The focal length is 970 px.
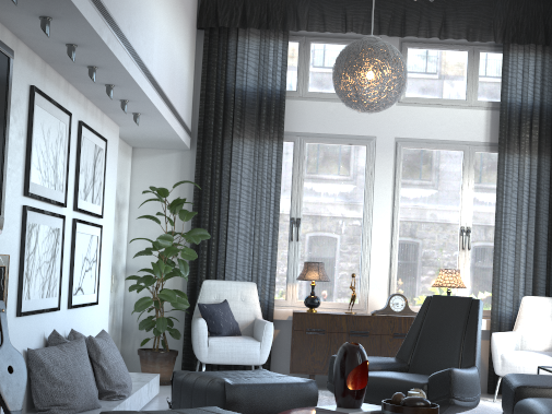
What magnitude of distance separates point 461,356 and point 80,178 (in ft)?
8.05

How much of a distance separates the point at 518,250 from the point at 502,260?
0.15 m

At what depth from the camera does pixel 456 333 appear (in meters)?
5.67

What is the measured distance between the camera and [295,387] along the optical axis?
4783mm

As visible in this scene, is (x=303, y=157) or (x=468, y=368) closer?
(x=468, y=368)

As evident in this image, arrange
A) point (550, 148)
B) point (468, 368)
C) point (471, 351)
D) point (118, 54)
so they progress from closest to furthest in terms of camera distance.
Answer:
point (118, 54) → point (468, 368) → point (471, 351) → point (550, 148)

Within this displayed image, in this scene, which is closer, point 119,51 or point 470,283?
point 119,51

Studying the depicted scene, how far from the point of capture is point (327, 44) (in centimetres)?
817

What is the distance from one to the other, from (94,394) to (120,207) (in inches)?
117

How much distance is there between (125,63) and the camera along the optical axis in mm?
4900

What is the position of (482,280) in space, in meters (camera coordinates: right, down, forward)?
(1.73, 0.61, 8.02)

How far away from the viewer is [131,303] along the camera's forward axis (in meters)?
8.03

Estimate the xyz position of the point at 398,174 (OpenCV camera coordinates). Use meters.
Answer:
(1.02, -0.27, 8.06)

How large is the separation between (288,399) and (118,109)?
240 centimetres

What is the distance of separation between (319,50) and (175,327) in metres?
2.60

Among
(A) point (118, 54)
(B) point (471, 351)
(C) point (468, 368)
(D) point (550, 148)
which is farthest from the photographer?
(D) point (550, 148)

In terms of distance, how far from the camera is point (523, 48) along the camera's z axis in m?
8.03

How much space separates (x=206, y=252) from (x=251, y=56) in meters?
1.66

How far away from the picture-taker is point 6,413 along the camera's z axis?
3856 millimetres

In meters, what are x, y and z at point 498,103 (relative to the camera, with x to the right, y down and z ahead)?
(1.87, -0.87, 8.09)

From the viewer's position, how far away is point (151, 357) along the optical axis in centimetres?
735

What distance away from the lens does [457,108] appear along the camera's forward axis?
811 cm

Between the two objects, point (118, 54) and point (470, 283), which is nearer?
point (118, 54)
